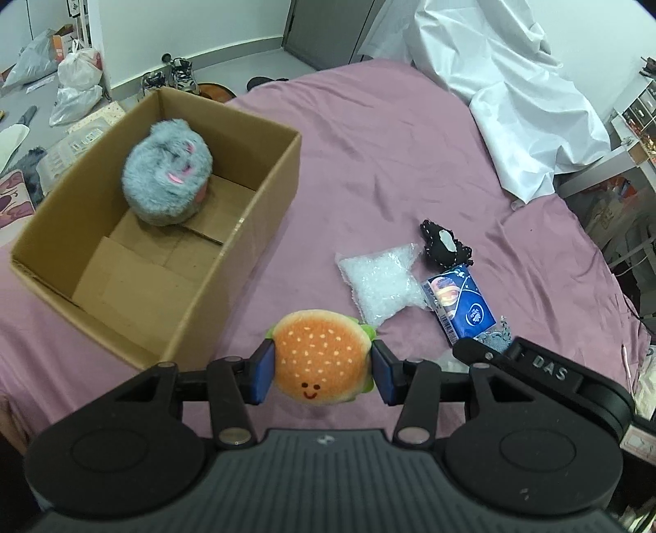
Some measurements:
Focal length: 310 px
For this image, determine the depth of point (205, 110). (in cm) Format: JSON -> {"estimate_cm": 21.8}
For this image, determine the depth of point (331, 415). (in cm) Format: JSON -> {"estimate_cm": 22.2}
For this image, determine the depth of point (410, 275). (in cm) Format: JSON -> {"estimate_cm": 26.3}
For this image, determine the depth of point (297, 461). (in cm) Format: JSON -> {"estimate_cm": 5.2}
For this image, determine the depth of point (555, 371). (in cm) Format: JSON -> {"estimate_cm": 11.2}
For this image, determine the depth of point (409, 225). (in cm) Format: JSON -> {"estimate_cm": 31.5}
